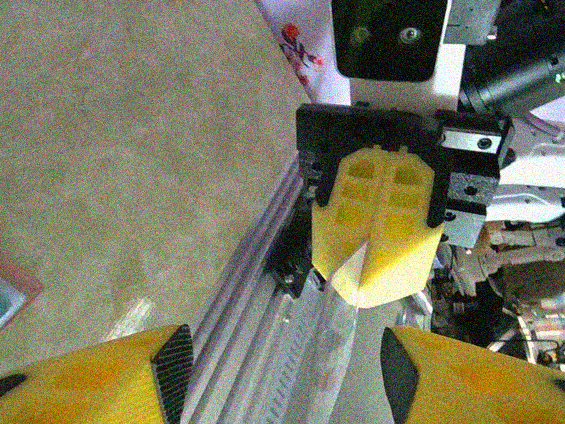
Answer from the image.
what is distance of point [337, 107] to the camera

~173 mm.

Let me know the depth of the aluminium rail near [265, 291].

~435 mm.

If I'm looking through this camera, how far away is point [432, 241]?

~126 mm.

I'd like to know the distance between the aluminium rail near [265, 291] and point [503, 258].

~1126 mm.

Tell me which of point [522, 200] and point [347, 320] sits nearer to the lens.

Point [347, 320].

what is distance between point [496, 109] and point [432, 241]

~135 mm.

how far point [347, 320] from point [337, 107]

~103 mm.

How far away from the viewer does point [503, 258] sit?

~1219 mm.

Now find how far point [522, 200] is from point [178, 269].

~379 mm.

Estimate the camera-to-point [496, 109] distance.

~210 mm.

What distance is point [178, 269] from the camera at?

~338 mm.

